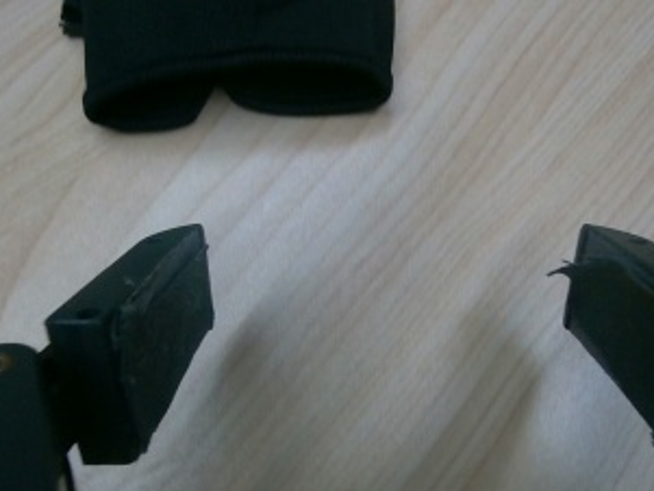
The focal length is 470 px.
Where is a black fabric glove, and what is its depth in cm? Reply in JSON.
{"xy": [296, 55], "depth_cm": 11.9}
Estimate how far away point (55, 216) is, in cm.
12.1
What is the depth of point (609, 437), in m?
0.105
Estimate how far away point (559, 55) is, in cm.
14.8
